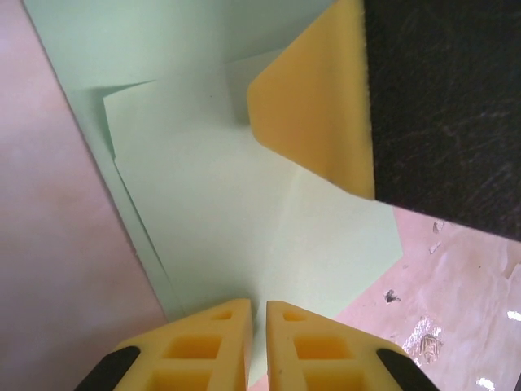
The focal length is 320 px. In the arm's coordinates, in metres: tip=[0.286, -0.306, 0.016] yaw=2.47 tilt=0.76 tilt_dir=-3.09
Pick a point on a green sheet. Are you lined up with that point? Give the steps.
Green sheet: pixel (226, 220)
Spot straight below the gripper: (249, 311)
Gap right in the image: about -0.008 m
Gap up in the image: about 0.027 m
Image right, in the arm's axes = (cos(yaw), sin(yaw)) = (cos(2.47), sin(2.47)) = (-0.783, 0.622)
Image up, in the arm's axes = (-sin(yaw), cos(yaw)) = (-0.622, -0.783)
Move = gap right * image right + gap up * image up = -0.008 * (-0.783, 0.622) + 0.027 * (-0.622, -0.783) = (-0.011, -0.026) m
Goal = tip + move = (0.286, -0.306) + (-0.011, -0.026) = (0.275, -0.332) m
Length of the move = sqrt((-0.011)^2 + (-0.026)^2) = 0.028 m
Lined up (within 0.02 m)? 0.028 >= 0.02, so no
